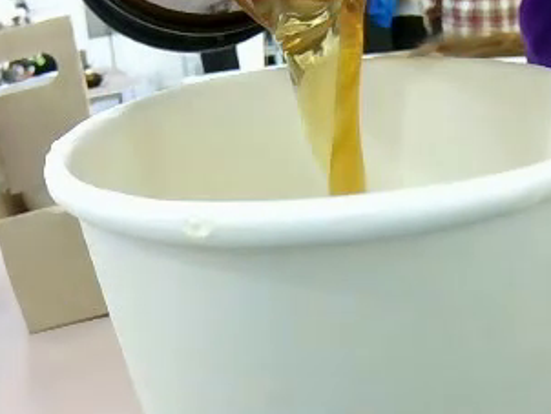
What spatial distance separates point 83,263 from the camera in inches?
18.47

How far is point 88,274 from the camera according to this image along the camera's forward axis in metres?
0.474

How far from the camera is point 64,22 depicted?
0.500m

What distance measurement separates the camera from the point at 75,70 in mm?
514

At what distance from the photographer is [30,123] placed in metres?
0.521

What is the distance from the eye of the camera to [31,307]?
47.1cm

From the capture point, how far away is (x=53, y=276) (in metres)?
0.465
